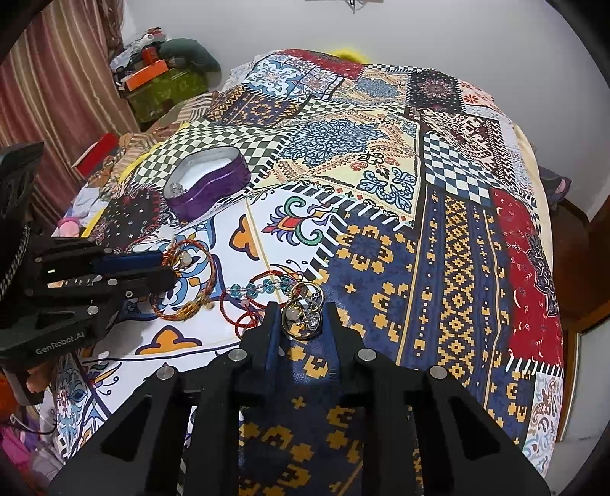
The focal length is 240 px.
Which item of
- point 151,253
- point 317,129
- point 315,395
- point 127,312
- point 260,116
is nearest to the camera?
point 315,395

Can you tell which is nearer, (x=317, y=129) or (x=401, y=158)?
(x=401, y=158)

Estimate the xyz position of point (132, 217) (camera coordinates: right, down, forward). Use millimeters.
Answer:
(-215, -46, 251)

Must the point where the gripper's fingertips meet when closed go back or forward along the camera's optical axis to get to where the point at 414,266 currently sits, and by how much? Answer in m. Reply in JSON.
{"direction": "forward", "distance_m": 0.022}

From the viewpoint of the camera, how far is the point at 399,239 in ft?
0.541

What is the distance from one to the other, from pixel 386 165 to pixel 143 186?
1.106ft

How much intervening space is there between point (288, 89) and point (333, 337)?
1.715ft

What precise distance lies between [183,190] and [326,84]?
442 millimetres

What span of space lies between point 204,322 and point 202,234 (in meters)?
0.075

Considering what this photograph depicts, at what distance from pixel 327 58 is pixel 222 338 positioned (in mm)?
749

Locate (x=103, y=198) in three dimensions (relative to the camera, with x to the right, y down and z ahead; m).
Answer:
(-0.647, -0.179, 0.571)

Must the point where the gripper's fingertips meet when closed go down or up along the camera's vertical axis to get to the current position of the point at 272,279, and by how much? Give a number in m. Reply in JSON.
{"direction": "up", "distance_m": 0.020}

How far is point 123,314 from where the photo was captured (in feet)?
0.410

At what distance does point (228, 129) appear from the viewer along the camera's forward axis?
35.7cm

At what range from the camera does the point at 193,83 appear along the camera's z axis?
47.96 inches

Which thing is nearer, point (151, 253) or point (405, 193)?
point (151, 253)

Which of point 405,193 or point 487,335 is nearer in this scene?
point 487,335

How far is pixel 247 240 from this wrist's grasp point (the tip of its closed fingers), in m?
0.067

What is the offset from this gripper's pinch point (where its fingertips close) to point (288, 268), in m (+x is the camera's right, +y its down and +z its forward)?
(-0.006, -0.026, 0.017)

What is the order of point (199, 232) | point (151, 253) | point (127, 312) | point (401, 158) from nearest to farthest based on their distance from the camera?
point (127, 312)
point (151, 253)
point (199, 232)
point (401, 158)

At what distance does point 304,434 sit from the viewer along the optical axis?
0.079 metres

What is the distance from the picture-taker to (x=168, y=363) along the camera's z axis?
10.5 centimetres

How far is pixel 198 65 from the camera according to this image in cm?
112.2

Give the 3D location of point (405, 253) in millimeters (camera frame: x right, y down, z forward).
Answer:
(78, 1, 158)

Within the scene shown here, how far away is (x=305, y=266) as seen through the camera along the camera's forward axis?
0.147m

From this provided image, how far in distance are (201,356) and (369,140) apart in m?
0.256

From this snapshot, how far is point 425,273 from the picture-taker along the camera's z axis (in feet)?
0.485
